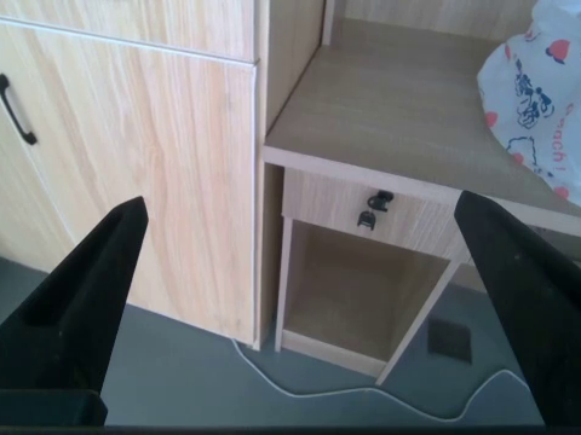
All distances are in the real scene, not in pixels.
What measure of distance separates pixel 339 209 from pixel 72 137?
0.44 meters

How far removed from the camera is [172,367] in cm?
97.7

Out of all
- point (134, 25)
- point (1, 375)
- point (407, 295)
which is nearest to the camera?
point (1, 375)

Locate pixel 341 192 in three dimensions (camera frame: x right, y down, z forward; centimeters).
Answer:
(7.1, -3.2, 56.1)

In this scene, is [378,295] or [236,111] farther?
[378,295]

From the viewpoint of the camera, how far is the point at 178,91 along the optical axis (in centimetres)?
50.6

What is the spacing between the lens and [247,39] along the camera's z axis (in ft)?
1.44

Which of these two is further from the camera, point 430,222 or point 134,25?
point 430,222

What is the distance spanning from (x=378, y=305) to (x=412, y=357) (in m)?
0.17

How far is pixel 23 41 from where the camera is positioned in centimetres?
51.4

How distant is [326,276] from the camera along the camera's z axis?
1.05m

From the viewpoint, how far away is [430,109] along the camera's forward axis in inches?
24.00

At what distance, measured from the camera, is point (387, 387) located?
986 millimetres

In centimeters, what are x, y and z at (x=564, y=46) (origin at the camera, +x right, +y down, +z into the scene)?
(29.3, -18.4, 45.2)

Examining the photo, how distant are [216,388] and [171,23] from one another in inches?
32.32

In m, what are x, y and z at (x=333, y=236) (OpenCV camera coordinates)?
(0.119, 0.057, 1.125)

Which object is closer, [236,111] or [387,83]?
[236,111]

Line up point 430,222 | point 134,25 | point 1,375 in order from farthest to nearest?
point 430,222
point 134,25
point 1,375

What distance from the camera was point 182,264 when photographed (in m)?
0.79

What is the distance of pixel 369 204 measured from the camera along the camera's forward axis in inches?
21.62

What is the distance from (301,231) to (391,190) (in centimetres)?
29.1

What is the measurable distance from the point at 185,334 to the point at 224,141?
0.67 meters

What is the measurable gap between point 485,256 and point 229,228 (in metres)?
0.58
